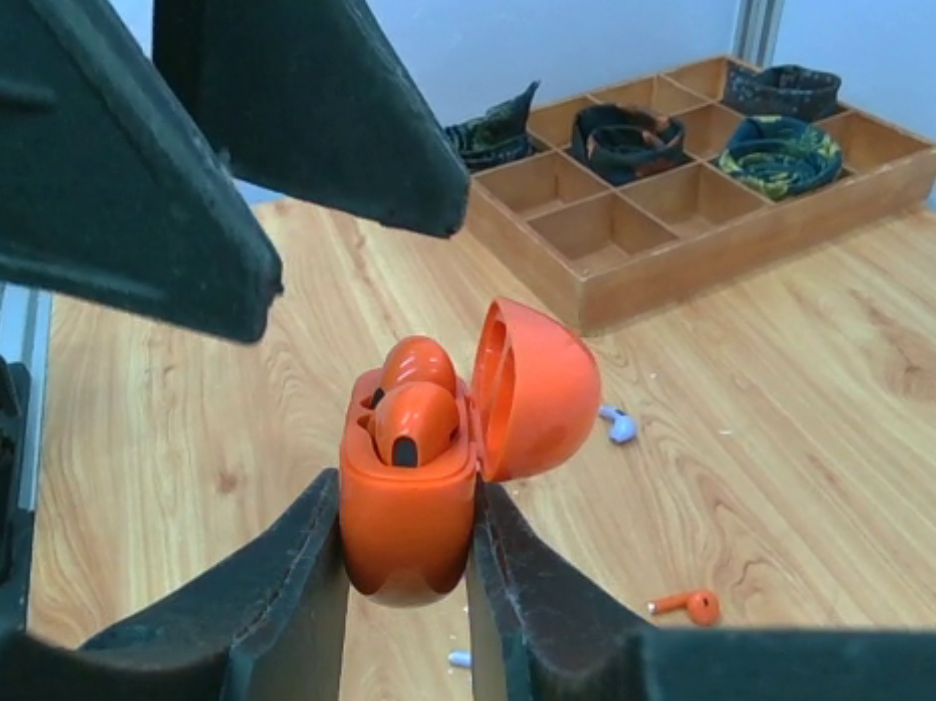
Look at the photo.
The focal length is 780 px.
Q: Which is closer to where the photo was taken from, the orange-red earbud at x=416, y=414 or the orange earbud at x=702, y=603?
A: the orange-red earbud
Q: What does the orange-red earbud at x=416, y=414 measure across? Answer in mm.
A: 13 millimetres
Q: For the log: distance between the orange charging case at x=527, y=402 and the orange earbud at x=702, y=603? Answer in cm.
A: 31 centimetres
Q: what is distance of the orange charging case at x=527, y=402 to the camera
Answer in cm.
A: 11 centimetres
